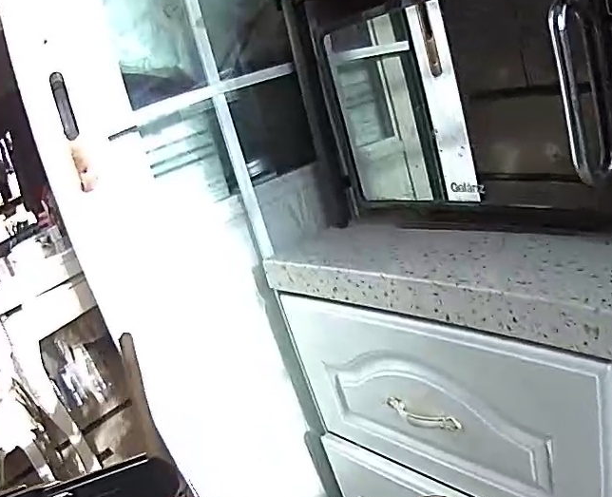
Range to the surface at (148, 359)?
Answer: 709 mm.
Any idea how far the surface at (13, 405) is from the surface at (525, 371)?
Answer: 1659 mm.
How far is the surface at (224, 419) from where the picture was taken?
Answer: 778 mm.
